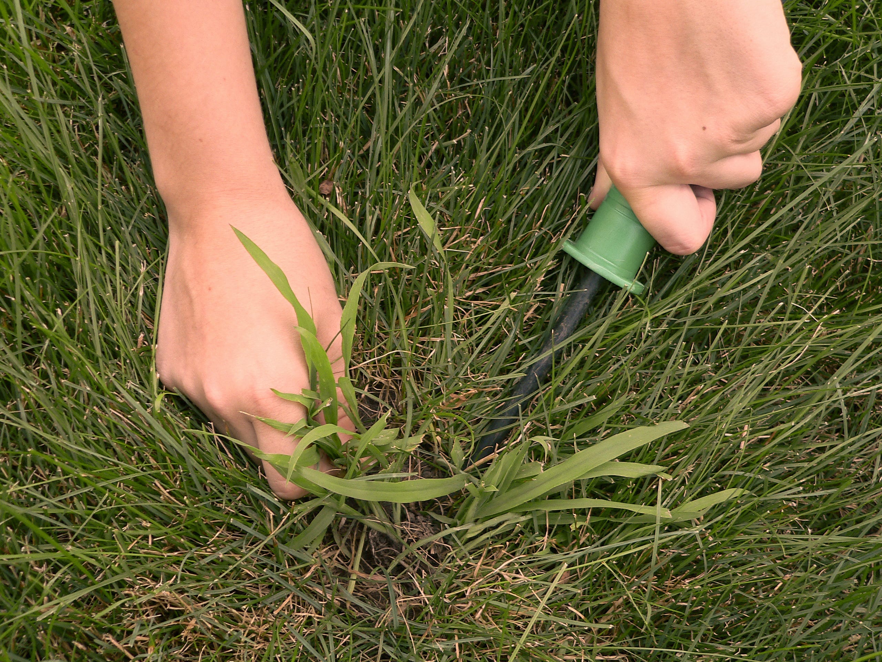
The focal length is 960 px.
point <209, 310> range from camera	45.9 cm
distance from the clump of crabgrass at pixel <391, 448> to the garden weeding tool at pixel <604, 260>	14.7 cm
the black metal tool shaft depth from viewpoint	49.7 cm
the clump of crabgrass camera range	45.0 cm
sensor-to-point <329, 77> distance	51.2 cm
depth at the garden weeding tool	49.4 cm
